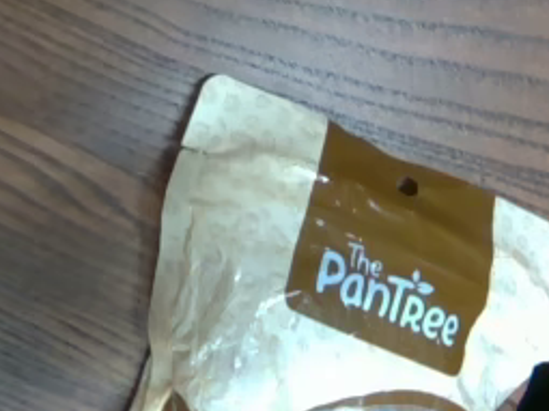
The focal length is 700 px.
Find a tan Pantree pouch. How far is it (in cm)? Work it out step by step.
Pixel: (367, 287)
Opposite edges: (151, 303), (505, 396)
Size in pixels = sqrt((505 - 151)^2 + (396 - 303)^2) = 366 px
True size ≈ 12.3 cm
Depth = focal length * true size / size in pixels = 700 * 12.3 / 366 = 23.5 cm
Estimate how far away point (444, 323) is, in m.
0.220
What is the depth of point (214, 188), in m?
0.217
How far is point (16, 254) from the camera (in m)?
0.235
